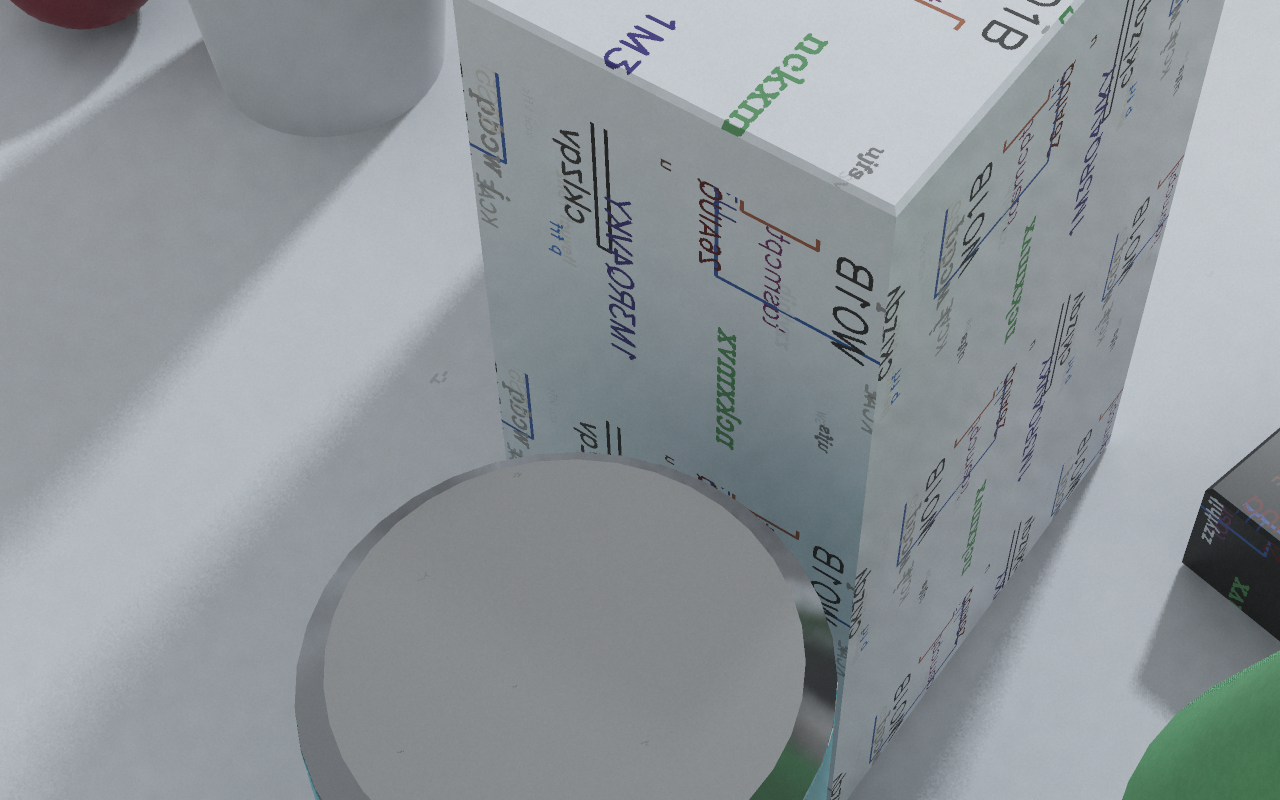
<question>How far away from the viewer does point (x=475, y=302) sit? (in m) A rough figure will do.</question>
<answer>approximately 0.45 meters</answer>
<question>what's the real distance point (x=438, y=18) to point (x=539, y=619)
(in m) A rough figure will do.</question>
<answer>approximately 0.24 meters</answer>
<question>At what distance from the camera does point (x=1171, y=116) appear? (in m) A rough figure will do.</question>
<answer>approximately 0.34 meters</answer>
